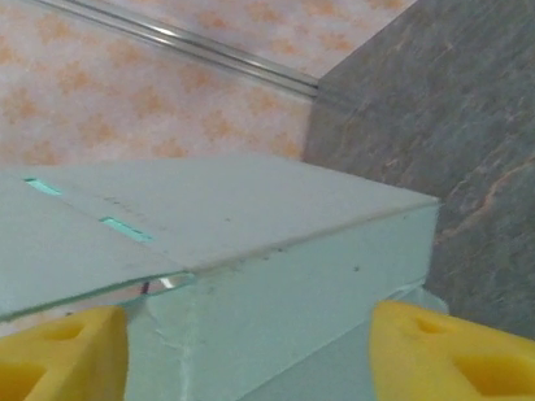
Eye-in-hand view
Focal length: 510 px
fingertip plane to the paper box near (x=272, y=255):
5 cm.
